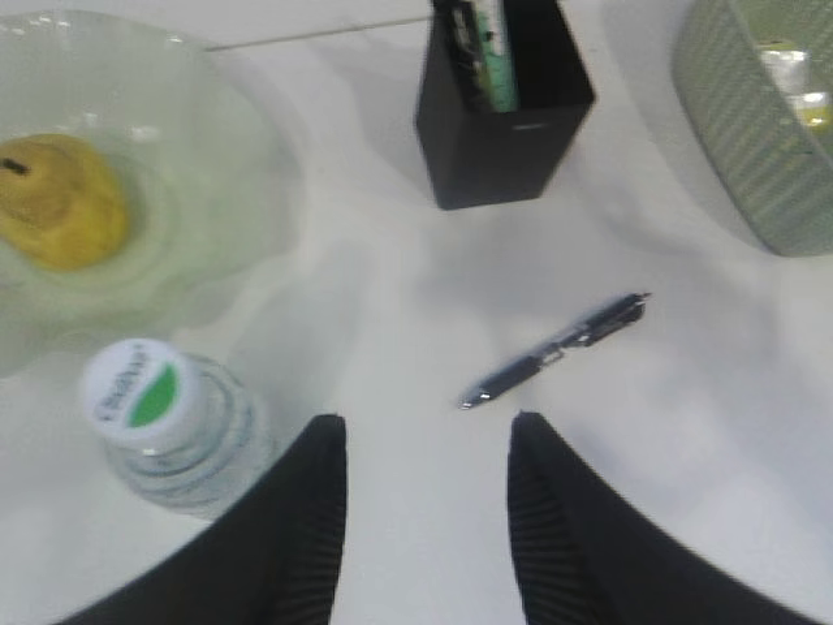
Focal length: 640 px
how far do the fingers have to go forward to get to the yellow pear at (59, 202)
(Unit: centimeters) Roughly is fine. Tell me briefly.
Answer:
Close to 21 cm.
What's the left-right separation from the fingertips to the yellow pear at (59, 202) (centimeters)? Roughly is fine. Tell me briefly.
Answer:
18 cm to the left, approximately.
